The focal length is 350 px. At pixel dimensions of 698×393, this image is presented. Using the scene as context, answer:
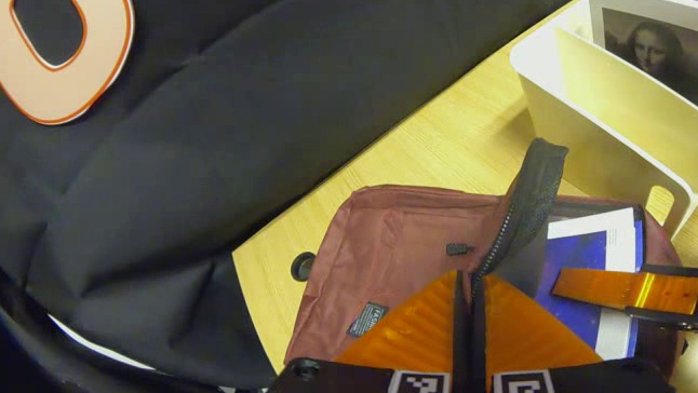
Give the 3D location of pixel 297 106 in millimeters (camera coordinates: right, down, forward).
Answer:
(-71, -129, 437)

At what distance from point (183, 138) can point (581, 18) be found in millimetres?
521

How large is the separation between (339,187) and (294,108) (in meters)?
0.194

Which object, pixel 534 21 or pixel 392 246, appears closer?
pixel 392 246

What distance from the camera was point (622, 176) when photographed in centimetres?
24.2

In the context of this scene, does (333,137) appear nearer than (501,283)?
No

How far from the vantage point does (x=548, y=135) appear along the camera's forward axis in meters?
0.328

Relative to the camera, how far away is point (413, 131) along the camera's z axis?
1.855ft

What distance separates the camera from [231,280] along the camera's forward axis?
2.108 feet

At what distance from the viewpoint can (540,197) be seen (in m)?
0.146

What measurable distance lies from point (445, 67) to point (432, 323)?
20.08 inches

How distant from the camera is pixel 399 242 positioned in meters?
0.371

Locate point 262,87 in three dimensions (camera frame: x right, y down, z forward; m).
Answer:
(-0.112, -0.140, 0.393)

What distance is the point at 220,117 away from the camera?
395mm

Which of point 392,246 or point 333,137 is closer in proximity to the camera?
point 392,246

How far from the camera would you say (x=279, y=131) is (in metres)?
0.450

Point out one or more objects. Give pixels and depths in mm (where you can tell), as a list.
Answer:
- wooden table (435,140): 529 mm
- schoolbag (400,254): 366 mm
- cream bookshelf (631,119)

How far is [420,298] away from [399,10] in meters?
0.412
